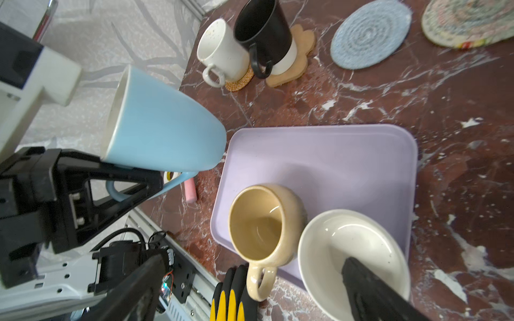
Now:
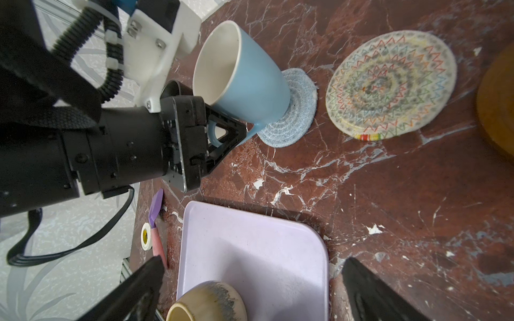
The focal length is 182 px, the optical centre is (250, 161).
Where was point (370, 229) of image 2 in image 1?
[465, 123]
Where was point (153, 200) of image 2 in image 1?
hidden
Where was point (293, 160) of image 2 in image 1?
[375, 78]
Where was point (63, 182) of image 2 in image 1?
moved
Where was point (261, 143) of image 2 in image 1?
[336, 69]
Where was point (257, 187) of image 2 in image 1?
[326, 108]
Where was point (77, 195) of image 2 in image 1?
moved
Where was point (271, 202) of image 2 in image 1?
[344, 118]
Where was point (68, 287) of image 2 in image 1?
hidden
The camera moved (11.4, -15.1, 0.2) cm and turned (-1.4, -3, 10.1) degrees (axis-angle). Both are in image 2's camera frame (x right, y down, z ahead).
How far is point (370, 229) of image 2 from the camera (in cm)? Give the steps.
Match in image 1: (465, 123)
Lens distortion: small
Corrected for the turn = (465, 123) rotated by (1.4, 3, -10.1) degrees = (480, 75)
Parallax in y = 75 - 229 = -154 px
Pixels from centre = 75 - 161 = -86 px
Depth = (focal length · move down - pixels from centre · move ahead) / parallax = (182 · (-15.1) - (-86) · 0.2) / (-154) = (-2748.2 - (-17.2)) / (-154) = -2731 / (-154) = 17.7 cm
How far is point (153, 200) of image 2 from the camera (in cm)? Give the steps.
Match in image 1: hidden, so can't triangulate
Estimated depth ≈ 52.6 cm
